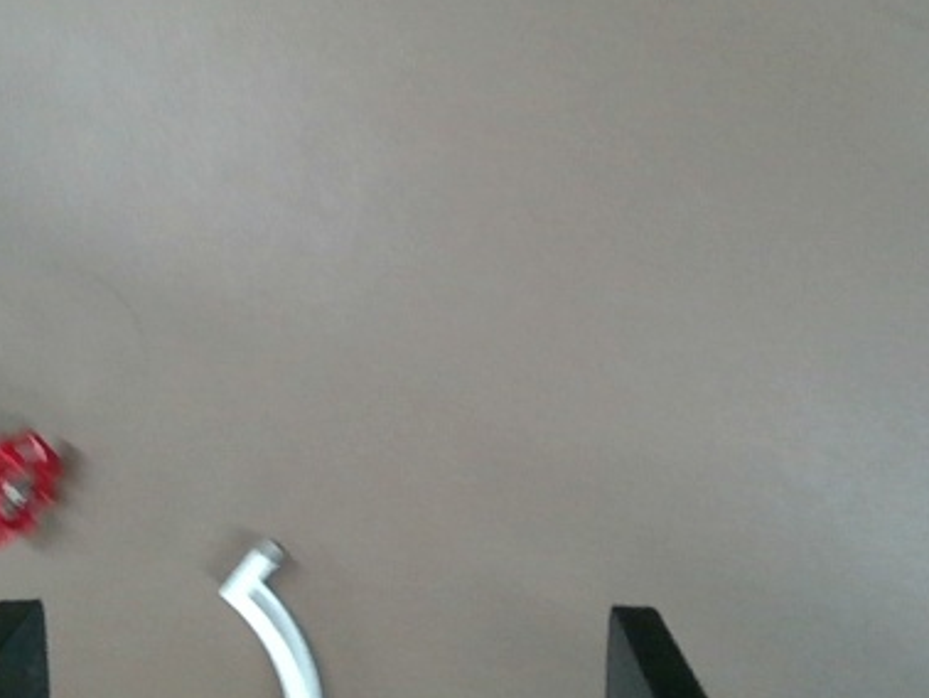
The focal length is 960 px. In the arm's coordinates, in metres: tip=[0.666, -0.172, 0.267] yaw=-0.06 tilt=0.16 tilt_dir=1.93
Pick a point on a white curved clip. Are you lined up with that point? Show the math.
White curved clip: at (288, 642)
Where the gripper would land: (406, 465)
Gap right in the picture ~ -0.053 m
Gap up in the picture ~ -0.075 m
Picture right, in the arm's axes = (cos(yaw), sin(yaw)) = (cos(-0.06), sin(-0.06)) = (0.998, -0.060)
Picture up, in the arm's axes = (-sin(yaw), cos(yaw)) = (0.060, 0.998)
Move = gap right * picture right + gap up * picture up = -0.053 * (0.998, -0.060) + (-0.075) * (0.060, 0.998) = (-0.057, -0.072) m
Target = tip + move = (0.666, -0.172) + (-0.057, -0.072) = (0.609, -0.244) m
Length of the move = sqrt((-0.057)**2 + (-0.072)**2) = 0.092 m
Lined up (within 0.02 m)? 0.092 >= 0.02, so no
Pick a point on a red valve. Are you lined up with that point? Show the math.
Red valve: at (11, 487)
Where the gripper would land: (406, 465)
Gap right in the picture ~ -0.170 m
Gap up in the picture ~ -0.003 m
Picture right, in the arm's axes = (cos(yaw), sin(yaw)) = (cos(-0.06), sin(-0.06)) = (0.998, -0.060)
Picture up, in the arm's axes = (-sin(yaw), cos(yaw)) = (0.060, 0.998)
Move = gap right * picture right + gap up * picture up = -0.170 * (0.998, -0.060) + (-0.003) * (0.060, 0.998) = (-0.170, 0.007) m
Target = tip + move = (0.666, -0.172) + (-0.170, 0.007) = (0.496, -0.165) m
Length of the move = sqrt((-0.170)**2 + 0.007**2) = 0.170 m
Lined up (within 0.02 m)? 0.170 >= 0.02, so no
